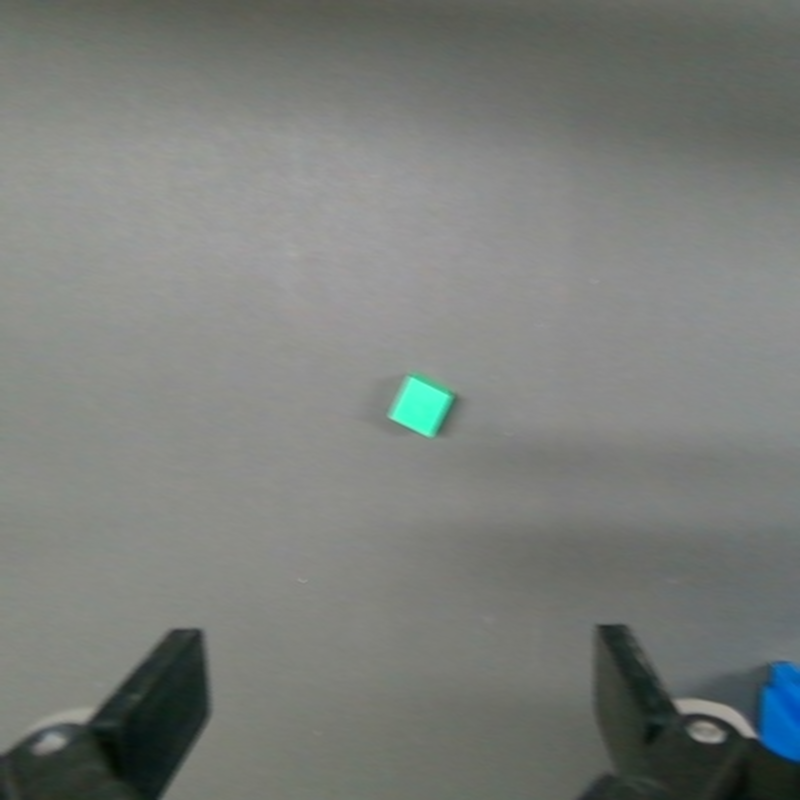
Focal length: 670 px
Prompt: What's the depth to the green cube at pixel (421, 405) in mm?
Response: 497 mm

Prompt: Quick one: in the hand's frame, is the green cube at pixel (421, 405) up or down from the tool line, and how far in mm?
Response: 43 mm up

